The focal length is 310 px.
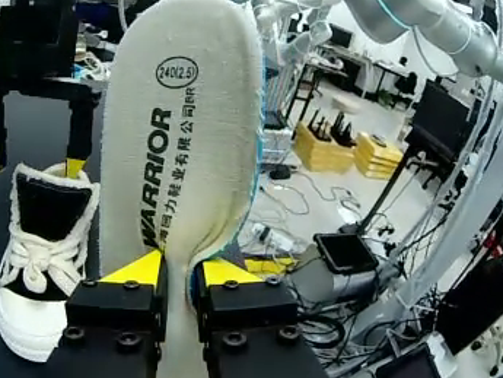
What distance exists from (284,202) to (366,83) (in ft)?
15.226

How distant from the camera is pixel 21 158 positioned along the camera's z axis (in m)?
0.394

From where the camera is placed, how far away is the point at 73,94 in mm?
235

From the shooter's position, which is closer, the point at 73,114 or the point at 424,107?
the point at 73,114

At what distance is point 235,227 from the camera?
0.097 metres

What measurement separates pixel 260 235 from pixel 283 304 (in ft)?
5.108

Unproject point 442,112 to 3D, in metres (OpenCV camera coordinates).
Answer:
(0.996, -0.327, 1.322)

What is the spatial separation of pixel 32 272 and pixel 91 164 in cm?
27.8

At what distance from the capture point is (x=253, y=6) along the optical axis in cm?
149.3

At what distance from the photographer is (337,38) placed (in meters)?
5.275

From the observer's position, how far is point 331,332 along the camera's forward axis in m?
1.113

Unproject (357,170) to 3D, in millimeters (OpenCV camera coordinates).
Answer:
(1000, -147, 2764)

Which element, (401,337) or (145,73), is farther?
(401,337)

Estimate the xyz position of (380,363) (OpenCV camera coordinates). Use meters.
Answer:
(0.448, 0.579, 0.834)

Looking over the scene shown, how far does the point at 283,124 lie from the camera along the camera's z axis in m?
2.123

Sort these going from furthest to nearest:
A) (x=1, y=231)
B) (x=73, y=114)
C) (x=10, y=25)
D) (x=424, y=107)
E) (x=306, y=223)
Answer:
(x=306, y=223)
(x=424, y=107)
(x=1, y=231)
(x=73, y=114)
(x=10, y=25)

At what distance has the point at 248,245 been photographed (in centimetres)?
154.7

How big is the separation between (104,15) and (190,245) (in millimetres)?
4496

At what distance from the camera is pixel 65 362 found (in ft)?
0.177

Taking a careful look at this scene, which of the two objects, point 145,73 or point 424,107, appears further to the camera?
point 424,107

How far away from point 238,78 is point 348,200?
2320mm

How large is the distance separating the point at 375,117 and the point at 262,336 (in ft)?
16.062

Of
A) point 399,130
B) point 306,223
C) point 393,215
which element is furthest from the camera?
point 399,130
